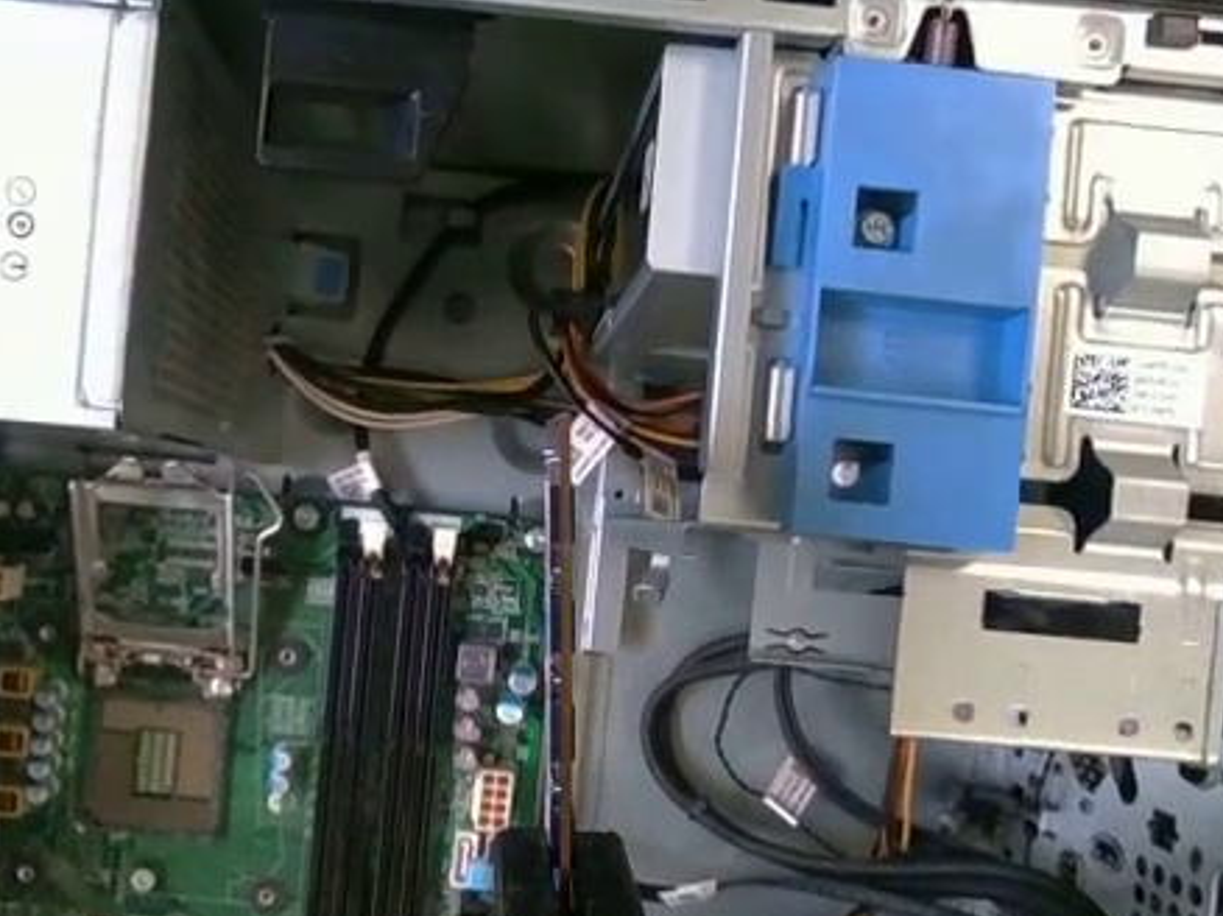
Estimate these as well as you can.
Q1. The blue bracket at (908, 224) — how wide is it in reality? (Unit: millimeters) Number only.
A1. 42

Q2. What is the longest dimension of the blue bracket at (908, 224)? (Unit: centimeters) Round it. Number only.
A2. 8

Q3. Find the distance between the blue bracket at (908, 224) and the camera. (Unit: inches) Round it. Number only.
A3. 8

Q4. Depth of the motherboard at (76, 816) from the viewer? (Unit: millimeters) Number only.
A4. 342

